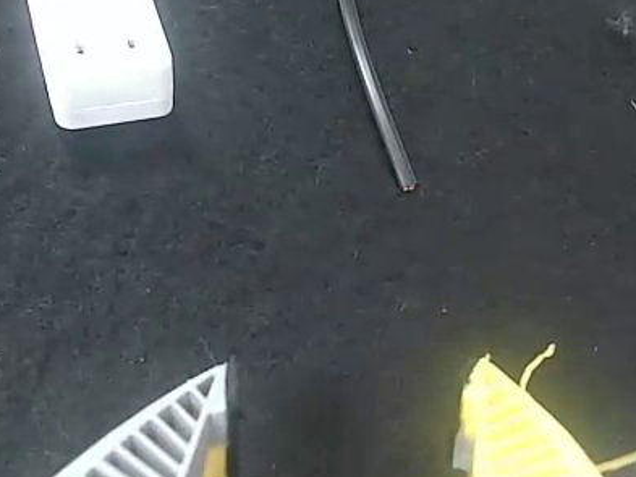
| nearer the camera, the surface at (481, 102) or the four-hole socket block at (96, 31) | the four-hole socket block at (96, 31) |
